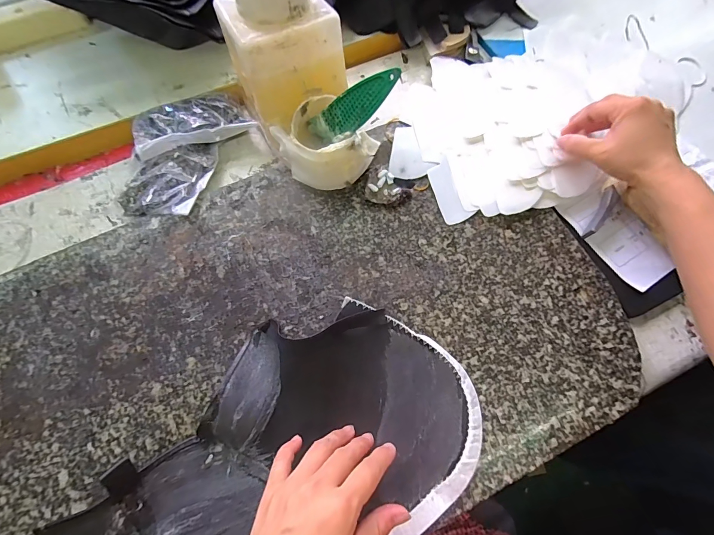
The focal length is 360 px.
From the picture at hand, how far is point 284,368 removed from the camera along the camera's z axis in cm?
31.2

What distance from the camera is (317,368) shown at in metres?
0.31

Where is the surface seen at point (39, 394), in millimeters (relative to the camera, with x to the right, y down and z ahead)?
(-287, 115, 324)

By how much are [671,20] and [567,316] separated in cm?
52.5

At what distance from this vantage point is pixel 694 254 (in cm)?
30.3

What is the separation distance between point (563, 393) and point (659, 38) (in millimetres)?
546

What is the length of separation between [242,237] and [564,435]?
1.183 ft

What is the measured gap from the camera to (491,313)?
356mm

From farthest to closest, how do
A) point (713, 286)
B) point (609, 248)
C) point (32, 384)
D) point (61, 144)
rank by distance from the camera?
point (61, 144)
point (609, 248)
point (32, 384)
point (713, 286)

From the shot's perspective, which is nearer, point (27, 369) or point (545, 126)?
point (27, 369)

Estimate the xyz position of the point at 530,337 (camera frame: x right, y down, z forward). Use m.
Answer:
(0.168, 0.068, 0.348)

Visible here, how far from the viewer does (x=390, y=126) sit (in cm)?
43.4

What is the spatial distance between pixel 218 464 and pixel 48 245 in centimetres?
30.9

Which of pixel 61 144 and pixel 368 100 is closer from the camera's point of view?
pixel 368 100

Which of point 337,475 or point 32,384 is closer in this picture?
point 337,475

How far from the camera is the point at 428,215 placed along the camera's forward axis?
0.39 meters

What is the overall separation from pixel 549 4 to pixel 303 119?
43.3 cm

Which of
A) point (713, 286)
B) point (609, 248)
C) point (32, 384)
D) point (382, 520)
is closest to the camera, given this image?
point (382, 520)

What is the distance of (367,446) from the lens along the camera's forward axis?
0.947 ft

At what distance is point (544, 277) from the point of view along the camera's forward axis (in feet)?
1.22

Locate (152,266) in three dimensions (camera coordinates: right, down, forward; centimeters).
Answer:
(-21.0, -0.1, 36.9)

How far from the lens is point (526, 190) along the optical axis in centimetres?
39.1

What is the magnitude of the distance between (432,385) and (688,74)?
1.847 feet
